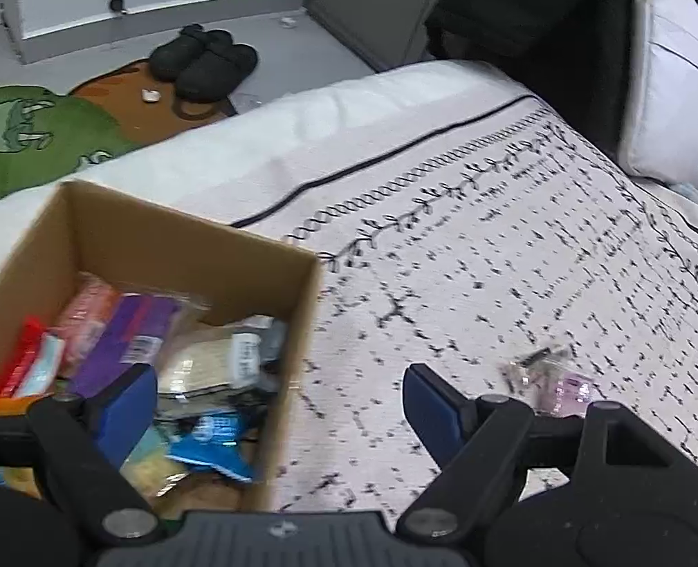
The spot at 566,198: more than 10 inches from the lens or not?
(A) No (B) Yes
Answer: (B)
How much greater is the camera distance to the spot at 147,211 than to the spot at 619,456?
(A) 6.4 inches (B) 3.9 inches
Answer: (A)
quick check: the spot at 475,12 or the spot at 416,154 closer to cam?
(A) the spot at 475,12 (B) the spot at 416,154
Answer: (B)
